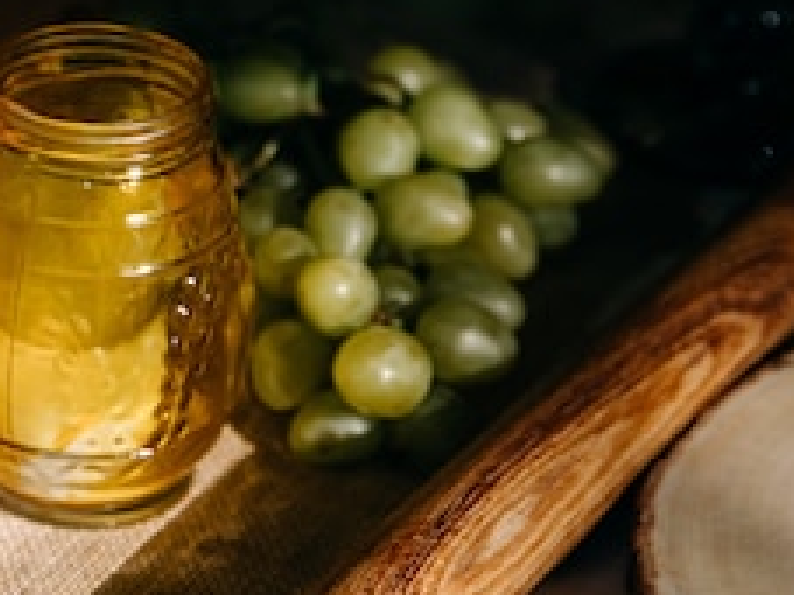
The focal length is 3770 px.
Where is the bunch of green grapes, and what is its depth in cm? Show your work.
Location: (393, 239)
Edges: (369, 456), (410, 43)
Size in the image = √((410 - 369)² + (456 - 43)²) = 415 px
Real size ≈ 9.6 cm
Depth = focal length × real size / size in the image = 3770 × 9.6 / 415 = 87.2 cm
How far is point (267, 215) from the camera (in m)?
0.882
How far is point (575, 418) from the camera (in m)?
0.801
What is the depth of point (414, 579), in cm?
76.4
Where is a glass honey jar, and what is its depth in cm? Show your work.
Location: (89, 274)
Edges: (78, 523), (96, 22)
Size in the image = √((96 - 78)² + (523 - 22)²) = 501 px
Real size ≈ 10.7 cm
Depth = focal length × real size / size in the image = 3770 × 10.7 / 501 = 80.5 cm
